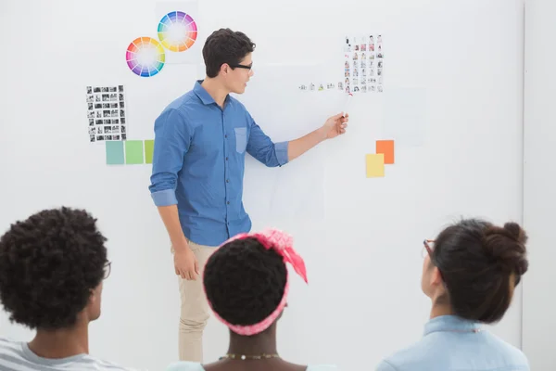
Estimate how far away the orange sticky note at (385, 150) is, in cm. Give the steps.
Opposite edges: (386, 139), (386, 164)
Actual size ~ 11.5 cm
Apparent size = 164 - 139 = 25 px
Focal length ~ 570 px
Distance from the camera = focal length * actual size / apparent size = 570 * 11.5 / 25 = 262.2 cm
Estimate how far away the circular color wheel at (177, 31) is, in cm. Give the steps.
Opposite edges: (177, 10), (177, 52)
Actual size ~ 18.5 cm
Apparent size = 52 - 10 = 42 px
Distance from the camera = focal length * actual size / apparent size = 570 * 18.5 / 42 = 251.1 cm
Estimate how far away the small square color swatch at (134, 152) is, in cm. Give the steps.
Opposite edges: (134, 140), (134, 164)
Actual size ~ 11.2 cm
Apparent size = 164 - 140 = 24 px
Distance from the camera = focal length * actual size / apparent size = 570 * 11.2 / 24 = 266.0 cm
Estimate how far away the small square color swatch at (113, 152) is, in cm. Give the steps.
Opposite edges: (114, 140), (114, 164)
Actual size ~ 11.0 cm
Apparent size = 164 - 140 = 24 px
Distance from the camera = focal length * actual size / apparent size = 570 * 11.0 / 24 = 261.2 cm
